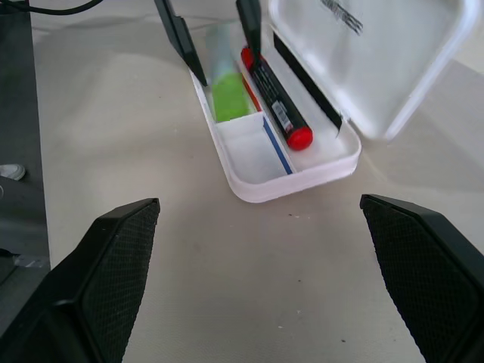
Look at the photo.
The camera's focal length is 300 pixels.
<question>please estimate depth for the red marker @ x=276, y=106
In cm, please. Tell me briefly.</question>
<answer>Relative to the camera, the red marker @ x=276, y=106 sits at a depth of 23 cm.</answer>
<question>Can you estimate how wide the red marker @ x=276, y=106 actually is? In cm, please. Tell me briefly.</question>
<answer>The breadth of the red marker @ x=276, y=106 is about 2 cm.</answer>
